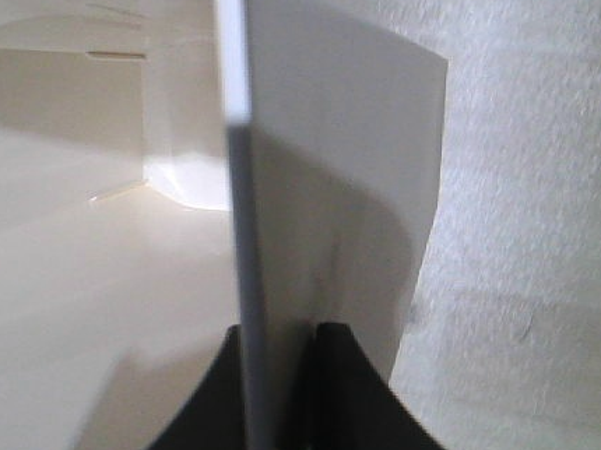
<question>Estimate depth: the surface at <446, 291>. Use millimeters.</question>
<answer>767mm or so.</answer>
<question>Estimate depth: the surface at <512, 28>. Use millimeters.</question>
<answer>694mm or so.</answer>
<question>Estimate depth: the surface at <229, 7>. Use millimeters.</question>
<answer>77mm or so.</answer>
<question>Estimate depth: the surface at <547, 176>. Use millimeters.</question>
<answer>673mm or so.</answer>
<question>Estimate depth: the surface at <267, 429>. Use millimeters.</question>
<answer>85mm or so.</answer>
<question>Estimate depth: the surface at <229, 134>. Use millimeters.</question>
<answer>81mm or so.</answer>
